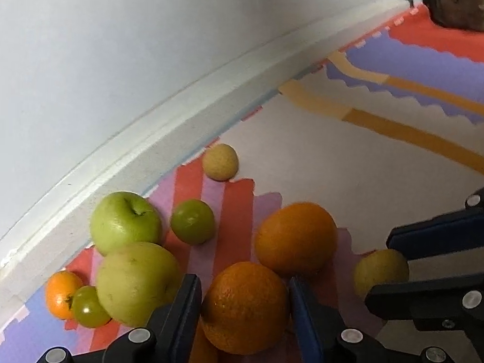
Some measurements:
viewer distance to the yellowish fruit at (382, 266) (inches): 5
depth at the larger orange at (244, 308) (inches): 4
